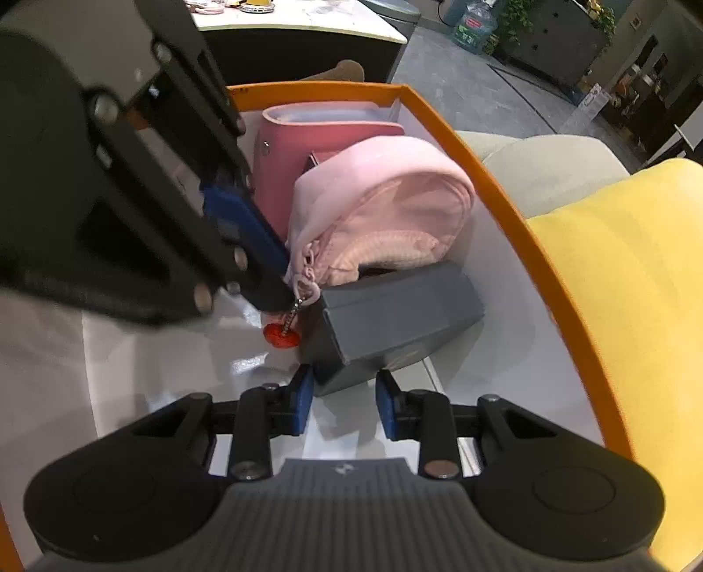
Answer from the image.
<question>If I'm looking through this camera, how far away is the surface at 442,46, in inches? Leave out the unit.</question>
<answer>72.1</answer>
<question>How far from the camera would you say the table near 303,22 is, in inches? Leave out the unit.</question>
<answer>18.3</answer>
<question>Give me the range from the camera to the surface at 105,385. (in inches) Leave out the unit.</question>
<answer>5.3</answer>
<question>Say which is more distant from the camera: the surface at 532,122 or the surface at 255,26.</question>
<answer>surface at 532,122</answer>
